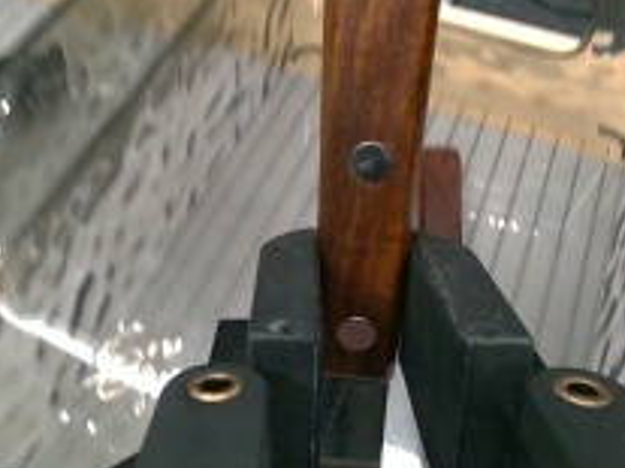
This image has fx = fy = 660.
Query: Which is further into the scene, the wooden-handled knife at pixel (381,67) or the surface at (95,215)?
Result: The surface at (95,215)
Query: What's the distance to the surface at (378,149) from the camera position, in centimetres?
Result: 8.4 centimetres
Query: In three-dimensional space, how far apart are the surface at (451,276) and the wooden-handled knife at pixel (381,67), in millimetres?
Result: 28 millimetres
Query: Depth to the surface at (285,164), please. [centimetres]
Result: 26.0 centimetres
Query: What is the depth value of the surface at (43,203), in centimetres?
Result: 15.6 centimetres
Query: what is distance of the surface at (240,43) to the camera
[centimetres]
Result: 23.5 centimetres
